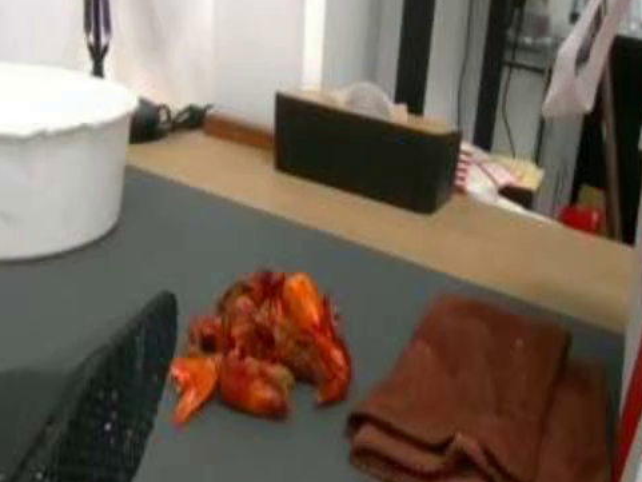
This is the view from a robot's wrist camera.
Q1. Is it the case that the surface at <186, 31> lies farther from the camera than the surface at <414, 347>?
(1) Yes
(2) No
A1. (1) Yes

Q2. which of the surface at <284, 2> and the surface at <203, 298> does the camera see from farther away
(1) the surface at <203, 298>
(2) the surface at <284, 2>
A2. (2) the surface at <284, 2>

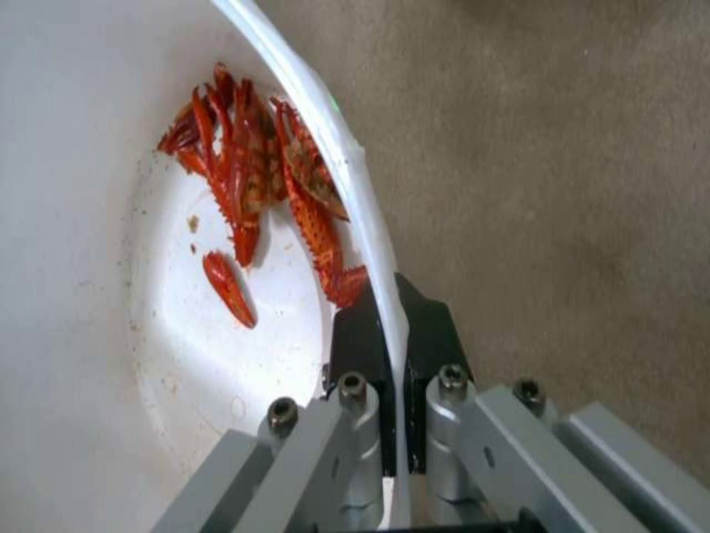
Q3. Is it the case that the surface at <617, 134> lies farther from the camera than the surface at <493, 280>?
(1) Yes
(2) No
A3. (2) No

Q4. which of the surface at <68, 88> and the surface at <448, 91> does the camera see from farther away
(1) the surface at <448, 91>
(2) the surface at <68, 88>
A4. (1) the surface at <448, 91>

